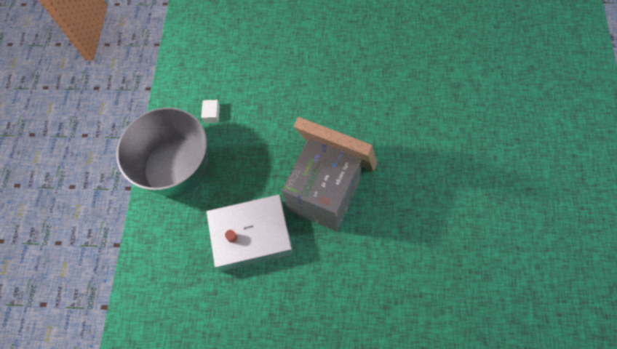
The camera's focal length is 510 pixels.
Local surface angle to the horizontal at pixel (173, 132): 76 degrees
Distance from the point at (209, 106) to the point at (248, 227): 9.3 inches
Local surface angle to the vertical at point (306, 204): 1 degree
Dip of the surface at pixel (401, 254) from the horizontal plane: 0 degrees
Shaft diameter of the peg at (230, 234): 0.6 inches
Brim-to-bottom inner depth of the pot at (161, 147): 2.9 inches
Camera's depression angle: 67 degrees
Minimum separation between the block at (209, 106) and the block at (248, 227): 6.7 inches
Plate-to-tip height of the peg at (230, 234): 0.7 inches
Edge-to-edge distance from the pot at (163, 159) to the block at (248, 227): 2.0 inches
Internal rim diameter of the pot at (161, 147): 5.4 inches
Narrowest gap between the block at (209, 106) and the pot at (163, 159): 1.3 inches
